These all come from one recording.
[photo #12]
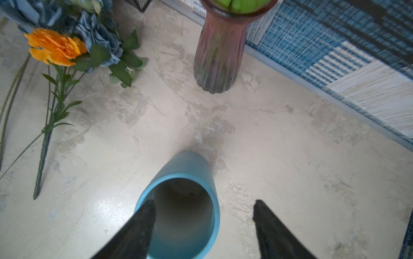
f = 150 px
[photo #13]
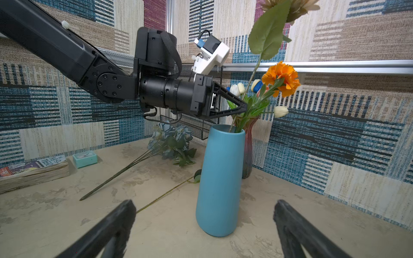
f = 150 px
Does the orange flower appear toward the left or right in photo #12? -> Left.
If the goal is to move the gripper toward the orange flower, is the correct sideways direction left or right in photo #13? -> Right.
